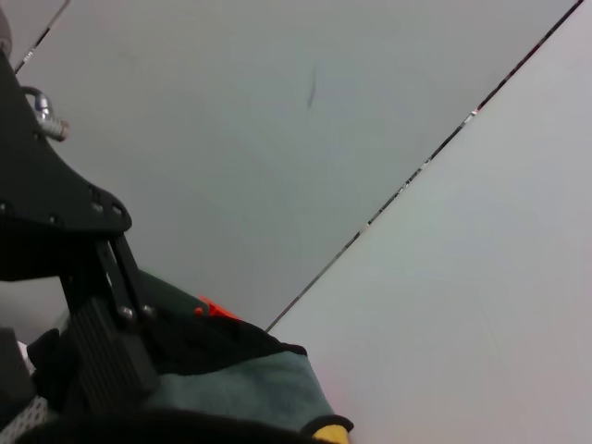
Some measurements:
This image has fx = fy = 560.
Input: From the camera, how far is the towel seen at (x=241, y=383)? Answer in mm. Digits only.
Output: 455
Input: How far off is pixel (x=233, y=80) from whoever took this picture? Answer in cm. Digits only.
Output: 58.7
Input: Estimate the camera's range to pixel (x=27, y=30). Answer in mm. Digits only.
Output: 525
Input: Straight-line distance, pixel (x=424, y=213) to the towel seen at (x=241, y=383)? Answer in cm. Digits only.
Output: 29.8
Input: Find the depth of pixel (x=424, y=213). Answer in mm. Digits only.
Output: 638
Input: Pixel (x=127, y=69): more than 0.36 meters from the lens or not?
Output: Yep.
